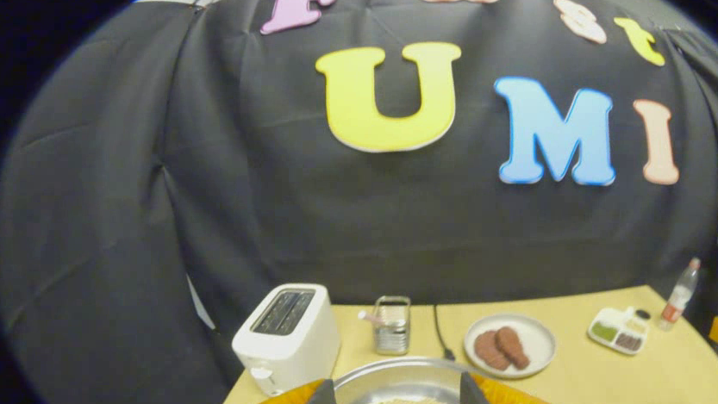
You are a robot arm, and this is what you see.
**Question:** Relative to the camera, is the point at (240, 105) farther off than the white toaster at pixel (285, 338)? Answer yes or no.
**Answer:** Yes

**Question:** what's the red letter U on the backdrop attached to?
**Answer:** The U is yellow, not red, and it's on the black cloth.

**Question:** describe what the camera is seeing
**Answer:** A light wooden-look table with a toaster, a metal grater, a plate with two brown patties, a divided dish, a bottle and a metal bowl, in front of a black cloth hung with colorful letters.

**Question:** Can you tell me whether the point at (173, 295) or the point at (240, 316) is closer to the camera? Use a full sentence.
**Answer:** Looking at the point at (173, 295) and the point at (240, 316), what sits nearer the lens is the point at (173, 295).

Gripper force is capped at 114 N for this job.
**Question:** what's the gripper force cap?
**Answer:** 114 N

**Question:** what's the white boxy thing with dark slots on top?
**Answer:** a toaster

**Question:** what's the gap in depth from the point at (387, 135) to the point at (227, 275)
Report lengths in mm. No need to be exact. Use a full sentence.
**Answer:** The distance from the camera to the point at (227, 275) exceeds that to the point at (387, 135) by 182 mm.

